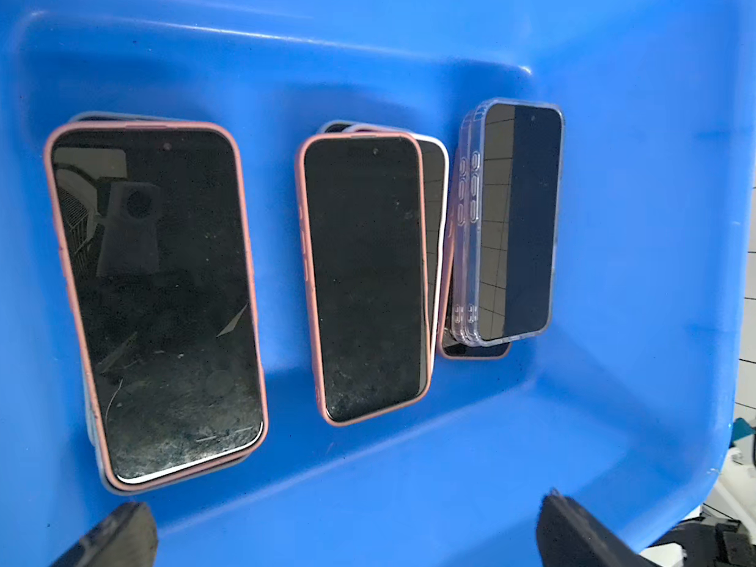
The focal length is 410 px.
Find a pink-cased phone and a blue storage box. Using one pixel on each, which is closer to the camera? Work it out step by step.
Pink-cased phone: at (148, 126), depth ≈ 16.2 cm
Blue storage box: at (368, 32), depth ≈ 23.7 cm
Comparison: 16.2 < 23.7
Answer: pink-cased phone
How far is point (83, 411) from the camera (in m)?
0.20
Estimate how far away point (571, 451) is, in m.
0.28
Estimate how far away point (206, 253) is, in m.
0.18
